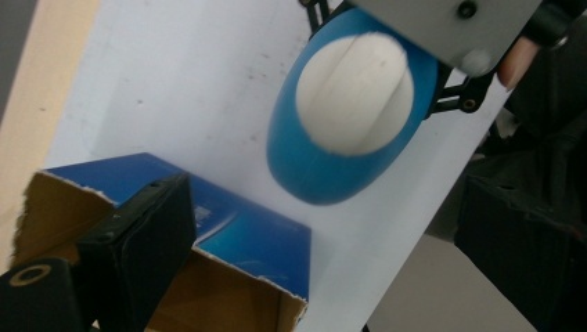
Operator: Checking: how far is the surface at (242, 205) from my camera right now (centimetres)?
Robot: I'd say 37.6 cm.
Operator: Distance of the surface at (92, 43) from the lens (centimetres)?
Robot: I'd estimate 38.1 cm.
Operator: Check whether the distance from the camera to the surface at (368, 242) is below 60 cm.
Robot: Yes.
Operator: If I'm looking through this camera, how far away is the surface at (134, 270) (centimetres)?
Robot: Looks like 6.3 cm.
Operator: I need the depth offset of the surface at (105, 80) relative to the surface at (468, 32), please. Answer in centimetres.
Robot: Roughly 31.0 cm farther from the camera.
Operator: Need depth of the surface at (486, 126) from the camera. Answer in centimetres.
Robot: That's 37.5 cm.
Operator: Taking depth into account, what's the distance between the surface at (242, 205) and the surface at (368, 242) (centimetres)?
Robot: roughly 17.8 cm
